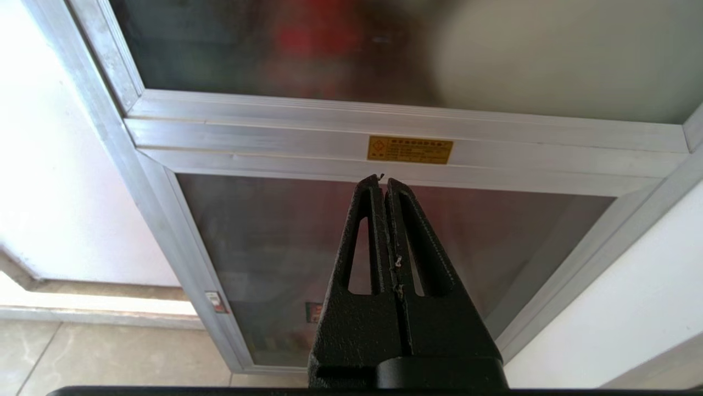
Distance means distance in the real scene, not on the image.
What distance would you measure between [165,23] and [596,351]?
2.366ft

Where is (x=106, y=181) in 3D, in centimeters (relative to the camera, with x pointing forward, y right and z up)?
(73.6, -51.9, 3.8)

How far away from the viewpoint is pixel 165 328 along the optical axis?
3.743 ft

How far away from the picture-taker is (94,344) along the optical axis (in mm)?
1090

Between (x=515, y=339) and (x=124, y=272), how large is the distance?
1016 mm

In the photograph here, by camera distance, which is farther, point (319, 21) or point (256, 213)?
point (256, 213)

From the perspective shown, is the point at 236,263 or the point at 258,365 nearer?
the point at 236,263

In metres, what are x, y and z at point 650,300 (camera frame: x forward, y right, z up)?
(0.470, 0.393, -0.134)

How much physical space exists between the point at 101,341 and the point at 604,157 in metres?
1.37

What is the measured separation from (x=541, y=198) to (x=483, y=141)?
13.1cm

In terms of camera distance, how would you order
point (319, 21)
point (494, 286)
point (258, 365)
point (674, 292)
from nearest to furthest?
point (319, 21) → point (674, 292) → point (494, 286) → point (258, 365)

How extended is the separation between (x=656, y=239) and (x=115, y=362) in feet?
4.40

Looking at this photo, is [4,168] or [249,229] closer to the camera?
[249,229]

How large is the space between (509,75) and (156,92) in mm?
351

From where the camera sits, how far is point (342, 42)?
32.1 centimetres

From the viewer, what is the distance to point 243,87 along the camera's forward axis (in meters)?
0.36

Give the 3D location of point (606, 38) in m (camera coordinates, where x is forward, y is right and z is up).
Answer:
(0.312, 0.222, 0.143)

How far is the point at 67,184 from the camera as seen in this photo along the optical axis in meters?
0.74

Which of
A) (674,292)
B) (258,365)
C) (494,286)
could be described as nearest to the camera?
(674,292)

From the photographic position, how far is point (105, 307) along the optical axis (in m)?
1.06

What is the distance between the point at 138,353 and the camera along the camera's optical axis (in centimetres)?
108.5

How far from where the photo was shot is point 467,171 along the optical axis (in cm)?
41.6

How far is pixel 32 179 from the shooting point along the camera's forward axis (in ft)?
2.42
